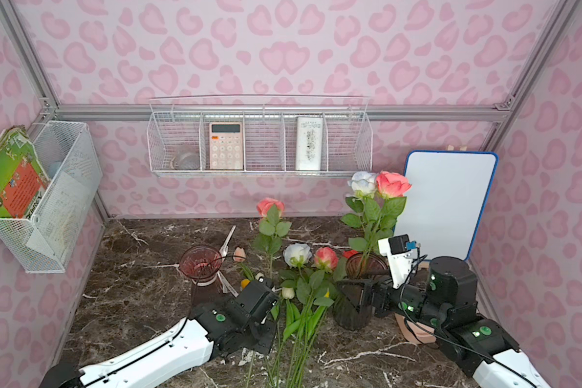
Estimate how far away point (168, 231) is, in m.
1.21
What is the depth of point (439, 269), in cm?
57.1
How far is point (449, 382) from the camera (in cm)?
87.7
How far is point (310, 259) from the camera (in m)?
1.08
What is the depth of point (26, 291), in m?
0.90
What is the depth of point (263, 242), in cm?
92.4
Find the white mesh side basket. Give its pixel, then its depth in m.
(46, 240), 0.737 m
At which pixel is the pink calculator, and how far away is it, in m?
(226, 139), 0.955 m
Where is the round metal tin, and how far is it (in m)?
(186, 161), 0.950 m
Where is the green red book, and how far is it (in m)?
(15, 179), 0.743 m
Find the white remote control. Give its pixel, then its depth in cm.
(309, 130), 93.7 cm
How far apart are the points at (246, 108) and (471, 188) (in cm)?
60.5
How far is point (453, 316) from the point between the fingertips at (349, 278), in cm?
21.4
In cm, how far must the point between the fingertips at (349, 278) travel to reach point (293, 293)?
28.8
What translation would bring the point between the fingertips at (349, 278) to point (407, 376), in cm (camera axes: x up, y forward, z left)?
-24.9, 14.7, -17.6
